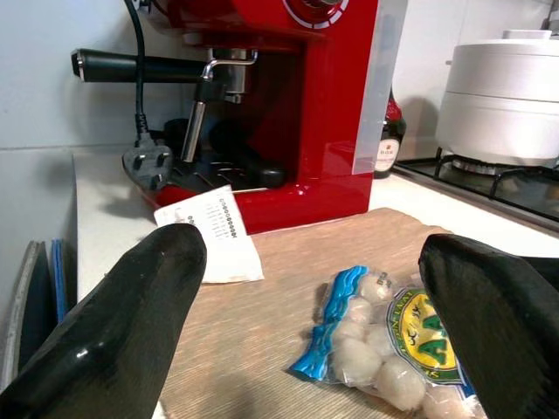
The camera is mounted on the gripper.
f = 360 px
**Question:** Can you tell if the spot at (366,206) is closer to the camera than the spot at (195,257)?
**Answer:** No

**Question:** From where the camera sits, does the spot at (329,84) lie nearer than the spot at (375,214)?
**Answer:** Yes

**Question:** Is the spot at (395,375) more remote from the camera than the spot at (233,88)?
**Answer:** No

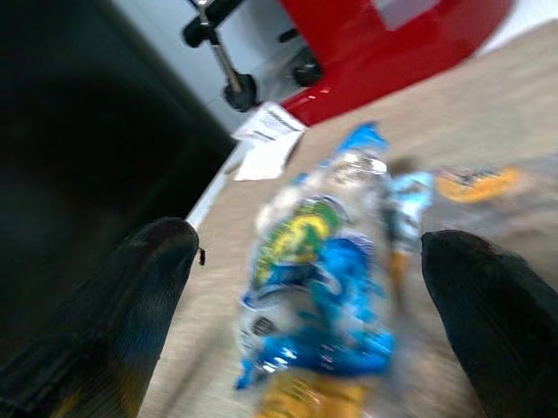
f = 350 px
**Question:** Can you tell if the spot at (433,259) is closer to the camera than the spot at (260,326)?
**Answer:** Yes

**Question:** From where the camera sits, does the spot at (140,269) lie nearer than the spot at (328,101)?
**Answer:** Yes

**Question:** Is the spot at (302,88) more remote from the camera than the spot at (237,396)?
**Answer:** Yes

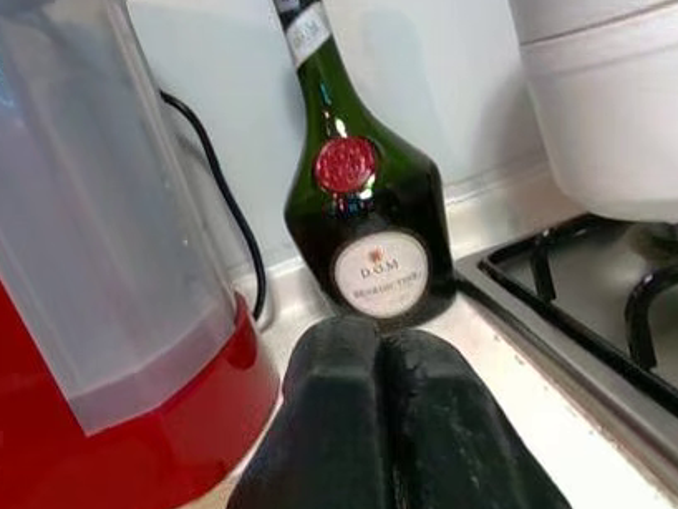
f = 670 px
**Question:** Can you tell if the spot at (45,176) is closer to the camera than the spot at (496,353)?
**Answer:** Yes

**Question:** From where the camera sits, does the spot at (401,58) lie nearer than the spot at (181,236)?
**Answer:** No

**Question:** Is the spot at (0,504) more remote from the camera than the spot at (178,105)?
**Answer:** No

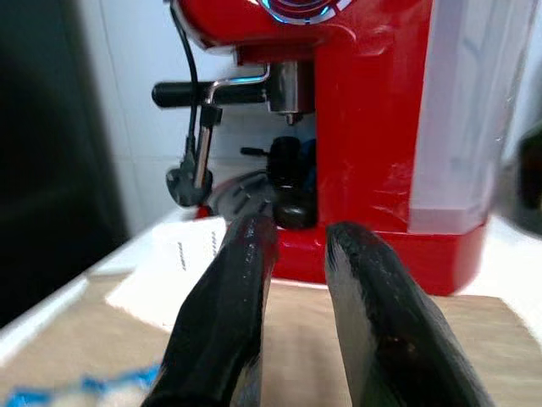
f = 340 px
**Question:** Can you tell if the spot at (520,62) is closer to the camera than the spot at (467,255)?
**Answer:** Yes

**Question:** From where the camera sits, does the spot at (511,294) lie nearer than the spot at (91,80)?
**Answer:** Yes

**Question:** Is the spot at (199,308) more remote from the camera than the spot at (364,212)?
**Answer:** No

